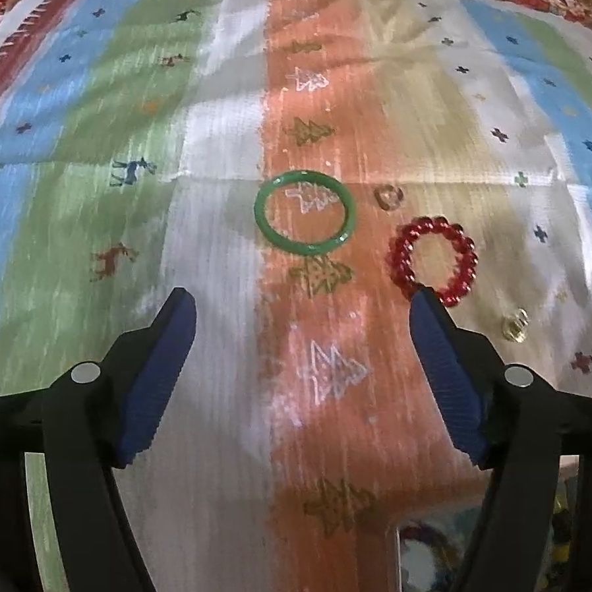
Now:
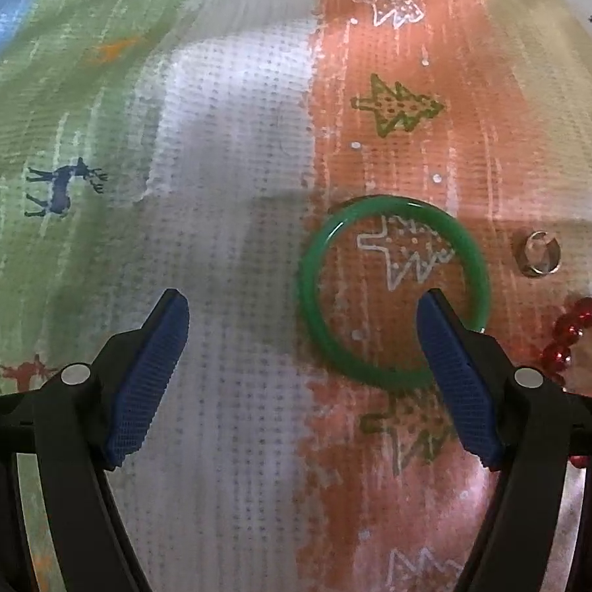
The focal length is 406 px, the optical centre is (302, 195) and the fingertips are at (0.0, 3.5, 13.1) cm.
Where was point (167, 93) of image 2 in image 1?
[187, 127]
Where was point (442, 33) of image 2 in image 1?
[339, 91]
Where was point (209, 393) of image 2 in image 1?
[212, 257]
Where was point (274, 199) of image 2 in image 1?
[243, 176]
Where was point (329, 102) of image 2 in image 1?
[271, 131]
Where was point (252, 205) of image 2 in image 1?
[232, 178]
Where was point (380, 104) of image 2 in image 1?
[299, 131]
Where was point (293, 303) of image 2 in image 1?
[253, 219]
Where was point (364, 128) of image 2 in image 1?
[289, 142]
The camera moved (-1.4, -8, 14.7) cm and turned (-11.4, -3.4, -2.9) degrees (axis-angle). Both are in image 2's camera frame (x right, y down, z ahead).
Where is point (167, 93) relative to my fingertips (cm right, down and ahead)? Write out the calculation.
Same point in image 1: (187, 127)
Lens distortion: small
Corrected for the turn = (187, 127) rotated by (11.4, 3.4, 2.9) degrees = (213, 36)
Parallax in y = 36 - 93 = -57 px
Pixels from centre = 36 - 195 = -159 px
Depth = (focal length * move down - pixels from centre * move ahead) / parallax = (406 * (-8) - (-159) * 14.7) / (-57) = (-3248 - (-2337.3)) / (-57) = -910.7 / (-57) = 16.0 cm
Right of the camera ~ -5.6 cm
Down from the camera ~ -4.3 cm
From the fingertips = (right, down, depth) - fingertips = (-5.6, -4.3, 16.0) - (0.0, 3.5, 13.1) = (-5.6, -7.8, 2.9) cm
Between the fingers? no
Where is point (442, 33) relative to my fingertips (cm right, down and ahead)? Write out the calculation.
Same point in image 1: (339, 91)
Lens distortion: too large to triangulate
Depth by eye ~ 20.6 cm
Right of the camera ~ 7.9 cm
Down from the camera ~ -9.1 cm
From the fingertips = (right, down, depth) - fingertips = (7.9, -9.1, 20.6) - (0.0, 3.5, 13.1) = (7.9, -12.6, 7.5) cm
Between the fingers? no
